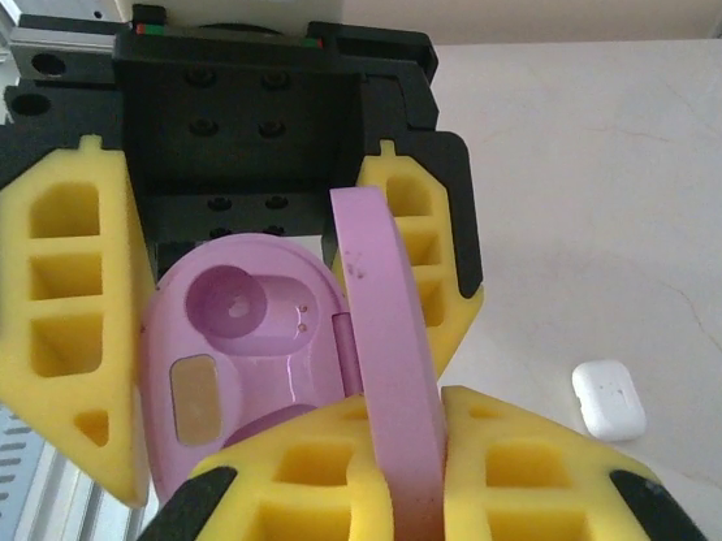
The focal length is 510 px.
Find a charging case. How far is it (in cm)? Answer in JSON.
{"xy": [249, 360], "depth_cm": 9.8}
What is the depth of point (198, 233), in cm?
14.4
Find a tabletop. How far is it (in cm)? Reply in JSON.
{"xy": [677, 177], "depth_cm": 54.7}
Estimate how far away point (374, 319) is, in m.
0.07
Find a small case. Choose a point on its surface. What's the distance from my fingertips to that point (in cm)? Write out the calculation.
Where the fingertips would meet: at (421, 412), depth: about 9.4 cm
Small case: at (608, 399), depth: about 37.5 cm
Forward = object depth - fingertip depth = 37.5 - 9.4 = 28.1 cm
Right of the fingertips: about 14.3 cm
Down from the fingertips: about 9.4 cm
Straight-line distance = sqrt(forward^2 + right^2 + down^2) = sqrt(28.1^2 + 14.3^2 + 9.4^2) = 32.9 cm
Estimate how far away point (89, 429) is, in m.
0.09
